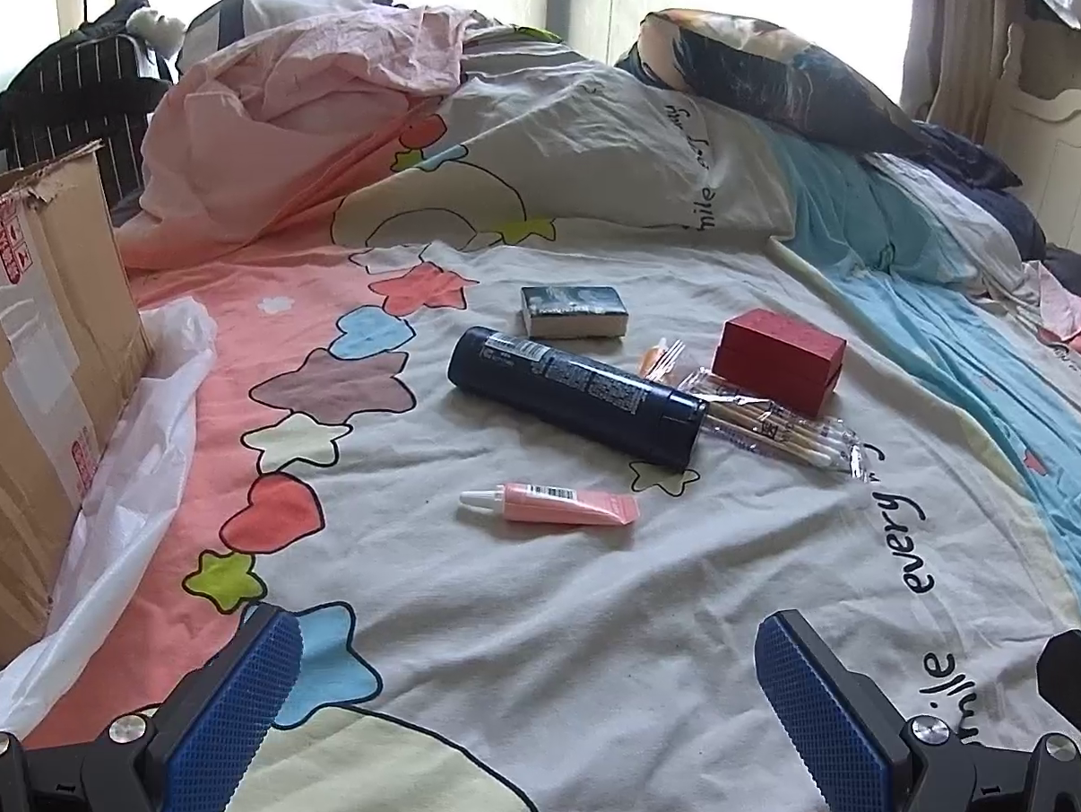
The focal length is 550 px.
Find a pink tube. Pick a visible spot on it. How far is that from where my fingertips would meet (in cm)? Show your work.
Where the fingertips would meet: at (526, 599), depth ≈ 13.1 cm
Pink tube: at (558, 504), depth ≈ 22.9 cm
Forward = object depth − fingertip depth = 22.9 − 13.1 = 9.8 cm
Right of the fingertips ≈ 1.3 cm
Down from the fingertips ≈ -1.4 cm
Distance = √(forward² + right² + down²) = √(9.8² + 1.3² + (-1.4)²) = 10.0 cm
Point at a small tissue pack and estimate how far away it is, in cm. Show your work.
Position in the image: (574, 311)
Edges: (521, 314), (626, 309)
Size in the image = √((626 − 521)² + (314 − 309)²) = 105 px
True size ≈ 6.7 cm
Depth = focal length × true size / size in the image = 550 × 6.7 / 105 = 35.1 cm
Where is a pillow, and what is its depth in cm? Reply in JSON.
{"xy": [773, 73], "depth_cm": 49.2}
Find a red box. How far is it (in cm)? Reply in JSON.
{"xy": [782, 359], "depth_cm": 28.3}
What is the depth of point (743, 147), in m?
0.512
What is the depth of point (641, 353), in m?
0.340
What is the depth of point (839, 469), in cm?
26.1
